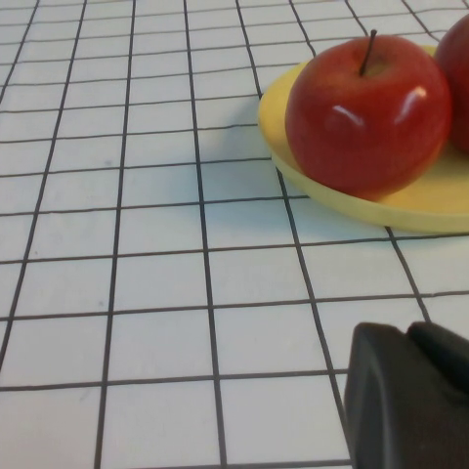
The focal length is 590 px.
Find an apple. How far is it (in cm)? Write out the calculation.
Pixel: (367, 117)
Opposite edges: (339, 45), (399, 187)
Apparent span = √((399 - 339)² + (187 - 45)²) = 154 px
Physical span ≈ 7.9 cm
Distance = focal length × physical span / apparent span = 590 × 7.9 / 154 = 30.3 cm
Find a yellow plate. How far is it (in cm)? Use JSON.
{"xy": [446, 200], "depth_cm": 32.2}
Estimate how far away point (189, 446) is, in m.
0.233
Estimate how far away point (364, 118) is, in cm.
28.1
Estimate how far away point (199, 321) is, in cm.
27.7
